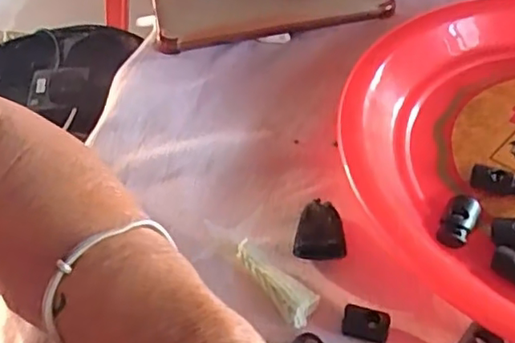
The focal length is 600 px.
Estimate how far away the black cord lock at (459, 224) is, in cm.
28.5
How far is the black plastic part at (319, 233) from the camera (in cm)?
29.4
